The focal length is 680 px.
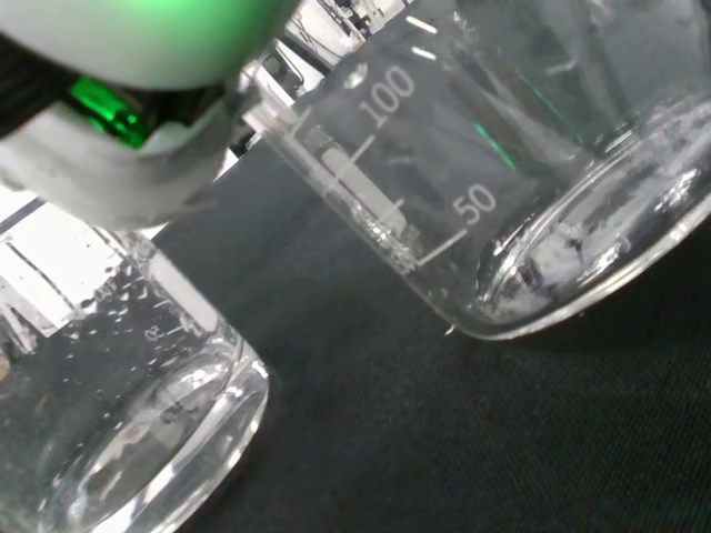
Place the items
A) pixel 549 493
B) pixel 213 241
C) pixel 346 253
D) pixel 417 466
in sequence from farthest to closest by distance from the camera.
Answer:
pixel 213 241 → pixel 346 253 → pixel 417 466 → pixel 549 493

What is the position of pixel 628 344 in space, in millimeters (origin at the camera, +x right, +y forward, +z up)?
(41, 103, -12)

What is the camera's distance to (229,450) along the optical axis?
14.7 cm

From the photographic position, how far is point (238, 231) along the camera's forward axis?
344mm

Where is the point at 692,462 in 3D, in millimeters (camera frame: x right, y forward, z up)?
(39, 80, -23)

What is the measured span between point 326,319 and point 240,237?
0.159 meters

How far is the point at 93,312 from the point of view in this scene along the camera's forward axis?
143 millimetres

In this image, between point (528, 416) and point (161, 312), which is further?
point (161, 312)

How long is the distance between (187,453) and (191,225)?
12.49 inches

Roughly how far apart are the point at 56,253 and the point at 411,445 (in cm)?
8.1

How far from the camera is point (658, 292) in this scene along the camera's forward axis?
0.108 meters

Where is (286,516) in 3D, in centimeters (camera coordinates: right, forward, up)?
(-1.3, 12.1, -4.4)

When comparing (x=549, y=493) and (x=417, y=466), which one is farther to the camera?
(x=417, y=466)

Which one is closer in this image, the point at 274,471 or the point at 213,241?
the point at 274,471

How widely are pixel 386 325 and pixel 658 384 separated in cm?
7.3

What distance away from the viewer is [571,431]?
0.096 metres

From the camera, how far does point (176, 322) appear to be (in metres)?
0.151

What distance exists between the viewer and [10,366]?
13.8cm

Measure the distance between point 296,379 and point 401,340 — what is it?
0.103 feet

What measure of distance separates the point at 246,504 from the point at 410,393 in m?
0.039

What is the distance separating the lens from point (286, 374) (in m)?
0.170

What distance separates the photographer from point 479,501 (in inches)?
3.79

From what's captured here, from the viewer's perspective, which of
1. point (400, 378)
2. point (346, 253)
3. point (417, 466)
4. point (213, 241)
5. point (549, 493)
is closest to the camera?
point (549, 493)
